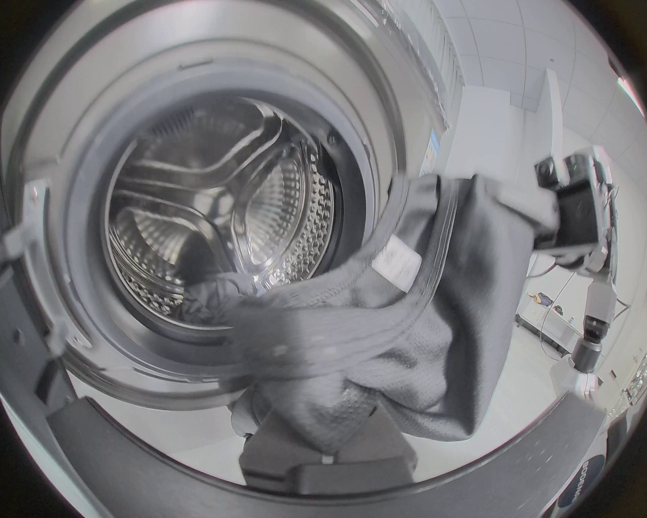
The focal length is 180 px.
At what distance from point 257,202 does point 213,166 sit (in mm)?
139

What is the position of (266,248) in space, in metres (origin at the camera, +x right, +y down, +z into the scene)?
(-0.166, -0.031, 0.503)

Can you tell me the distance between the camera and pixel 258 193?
405 mm

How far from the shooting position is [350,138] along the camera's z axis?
0.482 feet

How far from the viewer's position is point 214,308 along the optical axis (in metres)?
0.276

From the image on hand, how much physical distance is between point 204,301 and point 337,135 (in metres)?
0.334

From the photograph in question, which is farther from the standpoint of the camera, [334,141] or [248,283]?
[248,283]

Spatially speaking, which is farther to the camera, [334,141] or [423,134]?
[423,134]

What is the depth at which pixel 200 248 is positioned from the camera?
0.372m

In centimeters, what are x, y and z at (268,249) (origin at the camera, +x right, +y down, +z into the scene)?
(-16.1, -2.9, 50.9)

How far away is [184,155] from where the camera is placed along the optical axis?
10.07 inches

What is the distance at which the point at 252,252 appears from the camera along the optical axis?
46.9 centimetres

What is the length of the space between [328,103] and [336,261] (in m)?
0.230

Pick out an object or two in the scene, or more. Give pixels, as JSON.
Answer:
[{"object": "cloth", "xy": [418, 324]}]

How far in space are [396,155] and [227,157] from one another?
323 millimetres

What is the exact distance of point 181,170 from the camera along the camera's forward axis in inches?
10.33

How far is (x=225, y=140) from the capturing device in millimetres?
295
